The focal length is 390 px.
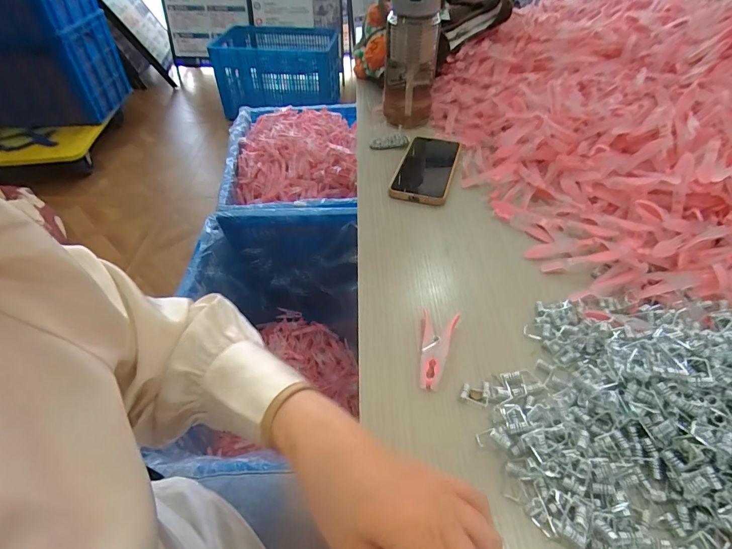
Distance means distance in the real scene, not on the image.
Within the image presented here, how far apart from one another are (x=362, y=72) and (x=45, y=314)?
28.75 inches

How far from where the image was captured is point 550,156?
544 mm

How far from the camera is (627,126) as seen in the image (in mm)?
504

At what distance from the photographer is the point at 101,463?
0.216m

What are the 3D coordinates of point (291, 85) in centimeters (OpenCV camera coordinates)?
(-43.2, -109.6, 228.4)

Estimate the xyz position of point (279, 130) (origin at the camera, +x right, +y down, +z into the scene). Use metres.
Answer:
(-0.276, -0.461, 1.264)

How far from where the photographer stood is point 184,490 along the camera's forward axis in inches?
16.86

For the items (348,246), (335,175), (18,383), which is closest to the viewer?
(18,383)

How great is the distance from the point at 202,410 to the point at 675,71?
2.410 ft

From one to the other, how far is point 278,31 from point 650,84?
7.012ft

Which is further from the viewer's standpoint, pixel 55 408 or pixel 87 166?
pixel 87 166

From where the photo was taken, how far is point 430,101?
676mm

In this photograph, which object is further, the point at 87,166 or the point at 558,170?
the point at 87,166

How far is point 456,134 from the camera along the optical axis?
646mm

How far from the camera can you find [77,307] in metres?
0.230

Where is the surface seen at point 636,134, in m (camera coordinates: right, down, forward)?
(0.342, -0.177, 0.499)

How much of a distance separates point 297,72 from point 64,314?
232.8 centimetres

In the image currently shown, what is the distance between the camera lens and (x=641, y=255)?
0.395m

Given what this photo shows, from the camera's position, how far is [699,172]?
1.409ft

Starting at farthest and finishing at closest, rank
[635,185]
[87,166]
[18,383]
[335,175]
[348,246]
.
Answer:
[87,166]
[335,175]
[348,246]
[635,185]
[18,383]

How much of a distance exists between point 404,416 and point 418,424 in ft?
0.038

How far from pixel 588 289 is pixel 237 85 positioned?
234.2 cm

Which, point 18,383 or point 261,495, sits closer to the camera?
point 18,383
